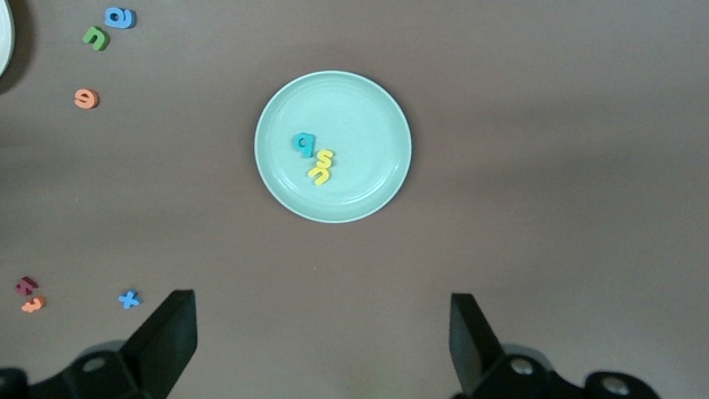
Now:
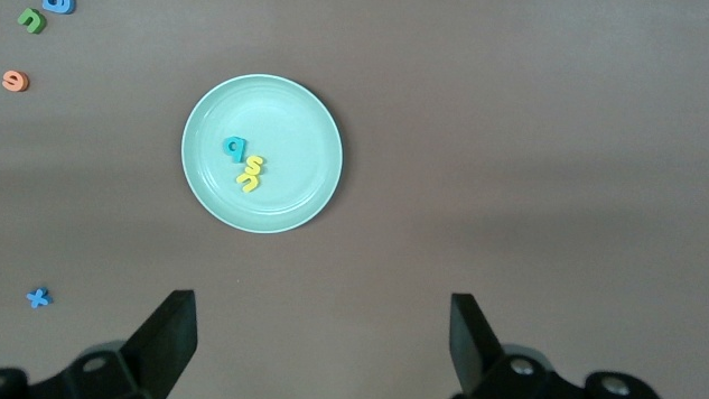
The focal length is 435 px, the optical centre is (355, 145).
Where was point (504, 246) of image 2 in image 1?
[570, 214]
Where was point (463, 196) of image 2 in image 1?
[528, 170]
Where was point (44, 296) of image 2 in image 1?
[134, 297]
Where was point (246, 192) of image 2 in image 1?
[319, 185]
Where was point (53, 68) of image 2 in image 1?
[120, 83]
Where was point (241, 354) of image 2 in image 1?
[323, 336]
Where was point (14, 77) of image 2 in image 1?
[85, 95]
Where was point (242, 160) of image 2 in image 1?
[312, 155]
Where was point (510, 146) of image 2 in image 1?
[572, 118]
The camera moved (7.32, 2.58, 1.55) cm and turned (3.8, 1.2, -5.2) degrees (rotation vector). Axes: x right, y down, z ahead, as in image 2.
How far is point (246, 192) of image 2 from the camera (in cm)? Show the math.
In image 1: (319, 185)
Lens distortion: small
With the camera's turn undone = (319, 185) rotated by (-3.8, -1.2, 5.2) degrees = (305, 210)
Parallax in x = 305 - 246 = 59 px
Pixels from centre = 305 - 355 = -50 px
Depth = (focal length * move right - pixels from centre * move ahead) / parallax = (435 * 7.32 - (-50) * 1.55) / 59 = (3184.2 - (-77.5)) / 59 = 3261.7 / 59 = 55.3 cm
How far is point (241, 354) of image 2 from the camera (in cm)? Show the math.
In image 1: (323, 336)
Lens distortion: small
With the camera's turn undone = (323, 336) rotated by (-3.8, -1.2, 5.2) degrees = (294, 368)
Parallax in x = 294 - 241 = 53 px
Pixels from centre = 294 - 355 = -61 px
Depth = (focal length * move right - pixels from centre * move ahead) / parallax = (435 * 7.32 - (-61) * 1.55) / 53 = (3184.2 - (-94.55)) / 53 = 3278.75 / 53 = 61.9 cm
